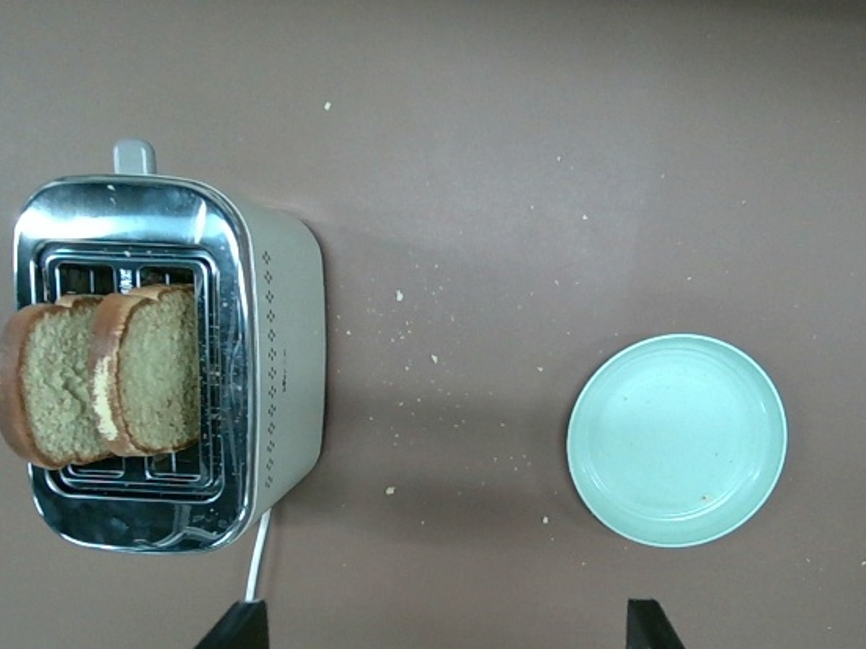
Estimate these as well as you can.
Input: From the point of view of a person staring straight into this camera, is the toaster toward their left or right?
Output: Right.
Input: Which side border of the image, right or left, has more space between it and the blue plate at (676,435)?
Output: Left.
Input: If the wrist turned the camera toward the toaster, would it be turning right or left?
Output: Left.
